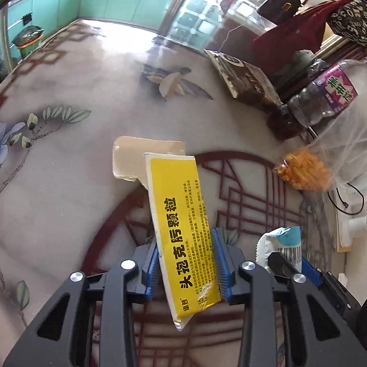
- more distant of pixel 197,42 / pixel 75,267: pixel 197,42
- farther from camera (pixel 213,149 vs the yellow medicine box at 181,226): pixel 213,149
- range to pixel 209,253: 10.6 cm
